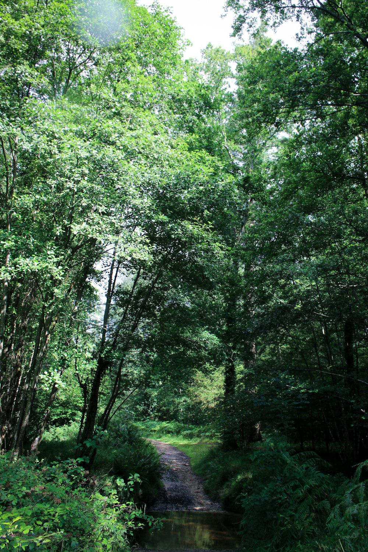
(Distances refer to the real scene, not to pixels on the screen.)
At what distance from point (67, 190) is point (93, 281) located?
3368mm

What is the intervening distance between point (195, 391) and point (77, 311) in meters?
9.69

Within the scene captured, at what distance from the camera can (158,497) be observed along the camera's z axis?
31.4ft

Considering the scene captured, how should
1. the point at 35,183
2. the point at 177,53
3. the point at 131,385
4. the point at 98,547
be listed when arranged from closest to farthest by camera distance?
the point at 98,547 < the point at 35,183 < the point at 131,385 < the point at 177,53

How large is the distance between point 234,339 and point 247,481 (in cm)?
361

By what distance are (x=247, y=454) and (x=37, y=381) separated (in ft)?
23.2

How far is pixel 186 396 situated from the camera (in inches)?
715

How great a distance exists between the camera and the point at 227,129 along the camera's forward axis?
47.9 feet

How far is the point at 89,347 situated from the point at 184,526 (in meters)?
5.34

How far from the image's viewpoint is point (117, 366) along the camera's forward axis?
341 inches

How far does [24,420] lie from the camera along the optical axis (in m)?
6.43

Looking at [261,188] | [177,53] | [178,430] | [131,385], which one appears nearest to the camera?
[131,385]

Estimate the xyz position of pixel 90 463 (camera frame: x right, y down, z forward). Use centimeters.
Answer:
(-218, 436, 766)

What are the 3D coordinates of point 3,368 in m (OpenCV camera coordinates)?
(-4.52, 2.32, 8.27)

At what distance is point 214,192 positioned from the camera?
29.7 ft

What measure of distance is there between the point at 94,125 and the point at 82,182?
2108 mm

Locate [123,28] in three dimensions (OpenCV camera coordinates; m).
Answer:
(-1.84, -7.46, 9.93)

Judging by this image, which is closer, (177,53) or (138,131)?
(138,131)

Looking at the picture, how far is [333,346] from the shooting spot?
907 centimetres

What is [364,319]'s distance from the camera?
6426 mm

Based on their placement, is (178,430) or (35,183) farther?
(178,430)

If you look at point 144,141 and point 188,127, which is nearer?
point 144,141

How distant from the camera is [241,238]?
1334 cm
